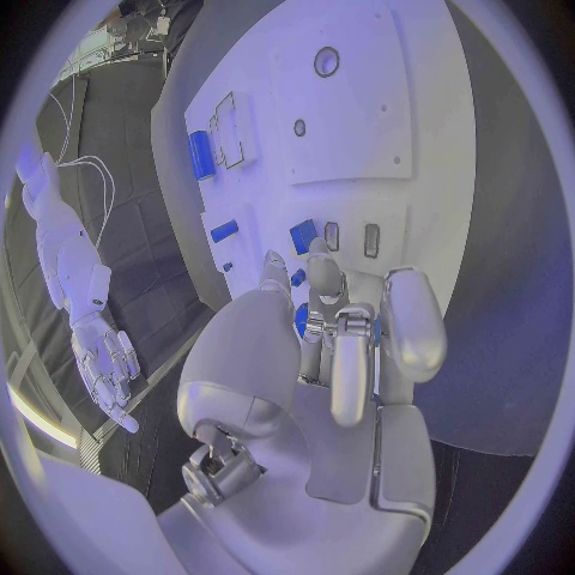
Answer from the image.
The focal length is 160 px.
In this image, the depth of the point at column 258, row 258 is roughly 0.233 meters.
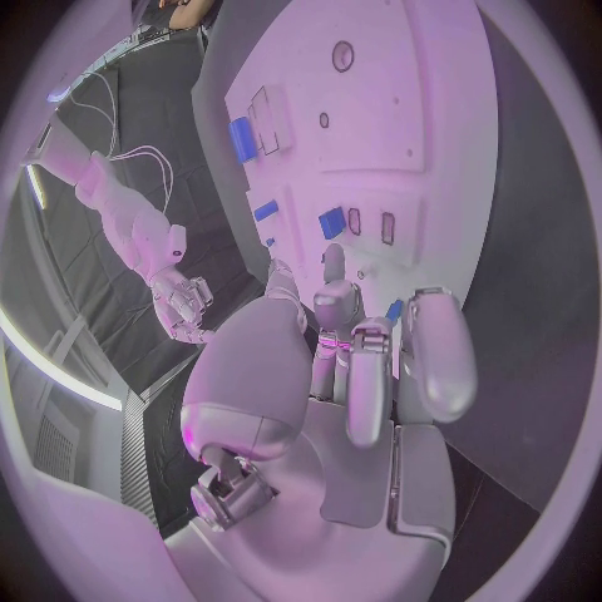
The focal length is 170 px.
In this image, the depth of the point at column 319, row 238 is roughly 0.228 meters.
